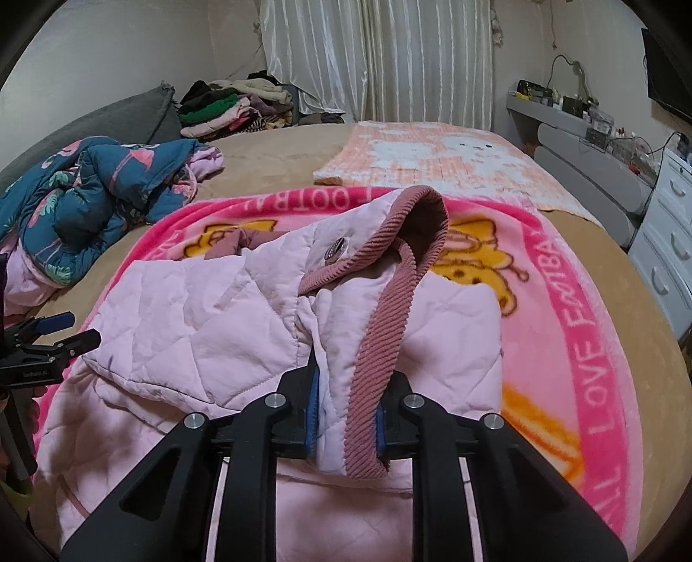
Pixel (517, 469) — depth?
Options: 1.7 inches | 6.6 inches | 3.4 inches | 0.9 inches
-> 1.7 inches
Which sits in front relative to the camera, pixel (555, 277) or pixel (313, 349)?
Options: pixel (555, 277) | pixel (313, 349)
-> pixel (313, 349)
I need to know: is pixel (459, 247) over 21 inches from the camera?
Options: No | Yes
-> No
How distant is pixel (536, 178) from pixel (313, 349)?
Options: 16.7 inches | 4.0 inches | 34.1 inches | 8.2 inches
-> 34.1 inches
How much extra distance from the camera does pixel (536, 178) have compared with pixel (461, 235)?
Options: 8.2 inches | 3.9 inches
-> 8.2 inches
